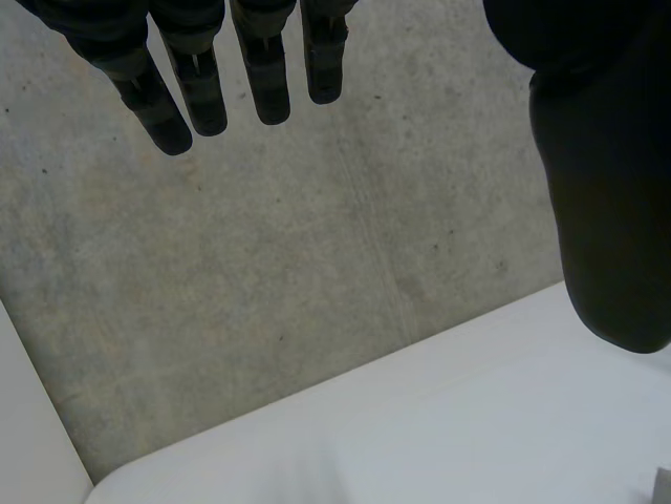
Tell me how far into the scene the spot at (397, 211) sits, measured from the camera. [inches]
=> 28 inches
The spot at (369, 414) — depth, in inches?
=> 23 inches
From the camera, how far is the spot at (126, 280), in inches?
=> 25 inches
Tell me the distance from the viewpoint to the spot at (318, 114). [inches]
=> 26 inches
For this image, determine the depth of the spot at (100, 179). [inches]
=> 24 inches
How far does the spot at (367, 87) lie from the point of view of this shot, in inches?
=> 27 inches
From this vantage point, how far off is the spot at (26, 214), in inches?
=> 23 inches
